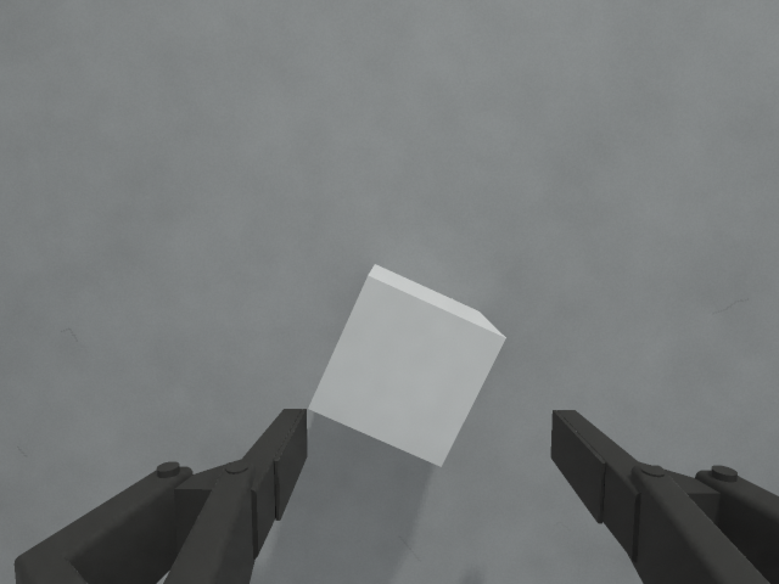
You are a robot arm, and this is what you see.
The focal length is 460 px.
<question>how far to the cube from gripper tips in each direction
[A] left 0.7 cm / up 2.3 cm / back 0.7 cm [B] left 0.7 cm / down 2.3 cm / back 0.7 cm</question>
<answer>[A] left 0.7 cm / up 2.3 cm / back 0.7 cm</answer>
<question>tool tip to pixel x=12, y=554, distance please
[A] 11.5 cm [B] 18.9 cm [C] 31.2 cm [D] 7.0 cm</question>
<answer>[B] 18.9 cm</answer>
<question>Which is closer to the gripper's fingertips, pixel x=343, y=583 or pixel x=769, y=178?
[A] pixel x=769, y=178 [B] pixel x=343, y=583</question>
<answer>[B] pixel x=343, y=583</answer>
